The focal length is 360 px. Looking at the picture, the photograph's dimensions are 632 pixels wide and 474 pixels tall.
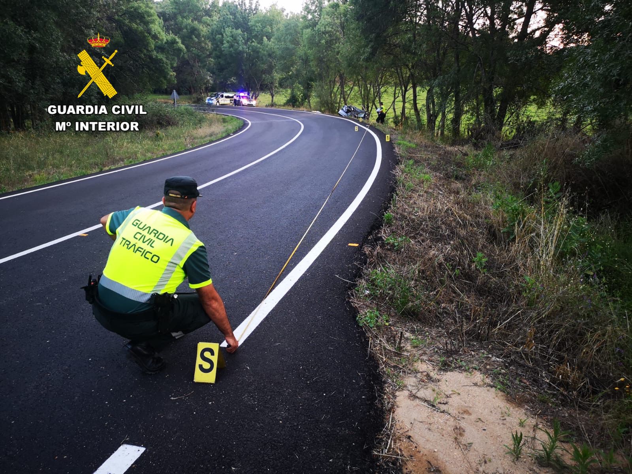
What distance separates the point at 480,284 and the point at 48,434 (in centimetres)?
412

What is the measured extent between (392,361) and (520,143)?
1001 centimetres

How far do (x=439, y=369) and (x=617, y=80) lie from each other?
7318 mm

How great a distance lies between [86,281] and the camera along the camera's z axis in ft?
14.3

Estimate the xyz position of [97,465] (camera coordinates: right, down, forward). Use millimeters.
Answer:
(-1338, 1396, 2211)

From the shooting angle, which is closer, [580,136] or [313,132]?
[580,136]

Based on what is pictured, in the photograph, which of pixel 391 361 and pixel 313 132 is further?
pixel 313 132

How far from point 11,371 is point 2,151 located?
40.9 ft

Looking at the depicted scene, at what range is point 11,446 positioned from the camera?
2.32 m

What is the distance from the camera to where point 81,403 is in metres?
2.66

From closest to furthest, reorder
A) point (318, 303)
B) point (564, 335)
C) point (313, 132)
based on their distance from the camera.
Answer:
point (564, 335) → point (318, 303) → point (313, 132)

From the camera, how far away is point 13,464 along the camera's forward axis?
2207mm

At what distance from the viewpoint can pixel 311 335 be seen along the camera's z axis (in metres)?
3.43

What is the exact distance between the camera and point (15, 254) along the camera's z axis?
4.98 m

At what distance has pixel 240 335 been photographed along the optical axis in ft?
11.2

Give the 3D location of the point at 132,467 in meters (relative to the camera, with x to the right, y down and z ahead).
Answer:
(-1.12, 1.41, 2.21)

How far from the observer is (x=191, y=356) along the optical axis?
314 cm

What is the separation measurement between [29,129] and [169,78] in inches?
489

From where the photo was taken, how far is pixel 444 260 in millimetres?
4566

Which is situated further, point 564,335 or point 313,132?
point 313,132

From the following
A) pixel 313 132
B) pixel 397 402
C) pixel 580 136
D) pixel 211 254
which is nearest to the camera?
pixel 397 402

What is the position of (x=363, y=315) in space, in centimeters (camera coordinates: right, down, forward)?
(49, 81, 371)

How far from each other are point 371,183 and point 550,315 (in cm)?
574
